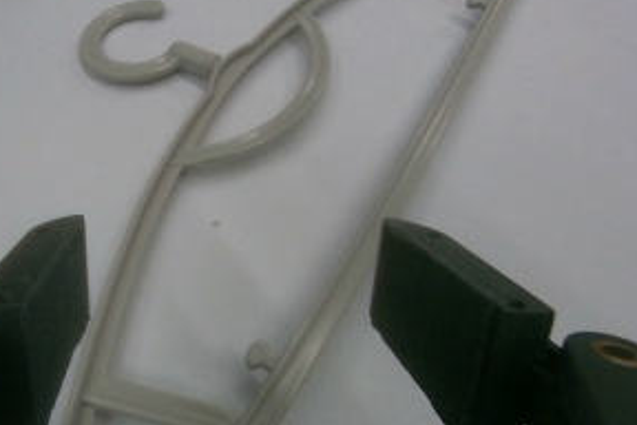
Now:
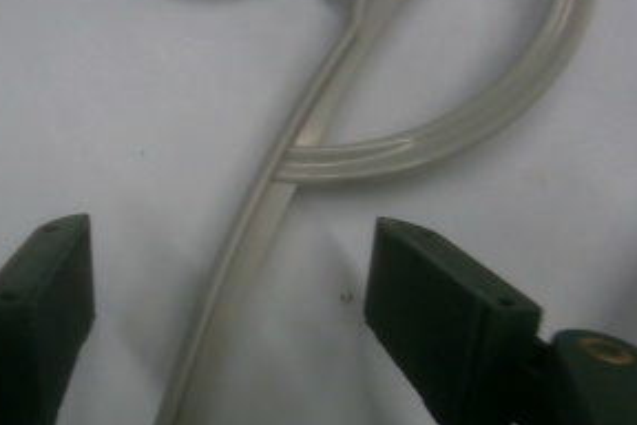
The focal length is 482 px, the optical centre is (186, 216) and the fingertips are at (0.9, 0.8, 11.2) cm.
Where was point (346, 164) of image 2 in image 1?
[215, 151]
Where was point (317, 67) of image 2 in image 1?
[194, 114]
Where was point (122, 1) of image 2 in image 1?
[87, 93]
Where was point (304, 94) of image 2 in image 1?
[186, 124]
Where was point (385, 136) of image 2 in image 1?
[238, 135]
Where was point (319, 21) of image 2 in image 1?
[195, 95]
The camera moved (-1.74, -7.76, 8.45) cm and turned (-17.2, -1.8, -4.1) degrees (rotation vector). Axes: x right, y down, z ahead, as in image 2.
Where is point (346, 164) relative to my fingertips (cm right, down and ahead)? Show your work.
Match in image 1: (215, 151)
Lens distortion: small
Corrected for the turn = (215, 151) rotated by (17.2, 1.8, 4.1) degrees = (244, -5)
Parallax in y = -5 - 164 = -169 px
Pixels from centre = -5 - 216 = -221 px
Depth = (focal length * move down - pixels from centre * move ahead) / parallax = (482 * (-7.76) - (-221) * 8.45) / (-169) = (-3740.32 - (-1867.45)) / (-169) = -1872.87 / (-169) = 11.1 cm
Right of the camera = (x - centre x) * depth / focal length = (346 - 186) * 11.1 / 482 = 3.7 cm
Down from the camera = (y - centre y) * depth / focal length = (164 - 216) * 11.1 / 482 = -1.2 cm
From the fingertips = (right, down, depth) - fingertips = (3.7, -1.2, 11.1) - (0.9, 0.8, 11.2) = (2.8, -2.0, -0.1) cm
Would closing now pinch that exact spot? no
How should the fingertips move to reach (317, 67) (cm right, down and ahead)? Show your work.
Match in image 1: (194, 114)
Lens distortion: small
Corrected for the turn = (194, 114) rotated by (17.2, 1.8, 4.1) degrees = (225, -51)
Parallax in y = -51 - 67 = -118 px
Pixels from centre = -51 - 216 = -267 px
Depth = (focal length * move down - pixels from centre * move ahead) / parallax = (482 * (-7.76) - (-267) * 8.45) / (-118) = (-3740.32 - (-2256.15)) / (-118) = -1484.17 / (-118) = 12.6 cm
Right of the camera = (x - centre x) * depth / focal length = (317 - 186) * 12.6 / 482 = 3.4 cm
Down from the camera = (y - centre y) * depth / focal length = (67 - 216) * 12.6 / 482 = -3.9 cm
From the fingertips = (right, down, depth) - fingertips = (3.4, -3.9, 12.6) - (0.9, 0.8, 11.2) = (2.5, -4.7, 1.4) cm
Would closing now pinch that exact spot? no
